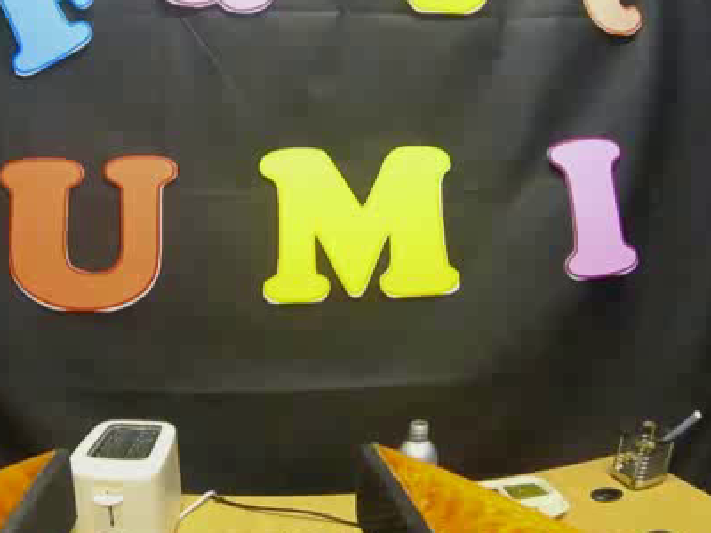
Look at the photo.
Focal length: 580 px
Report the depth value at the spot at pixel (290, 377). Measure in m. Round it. About 0.92 meters
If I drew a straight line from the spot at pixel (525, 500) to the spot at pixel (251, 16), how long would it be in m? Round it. About 0.98 meters
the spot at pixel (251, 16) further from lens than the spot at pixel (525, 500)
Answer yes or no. Yes
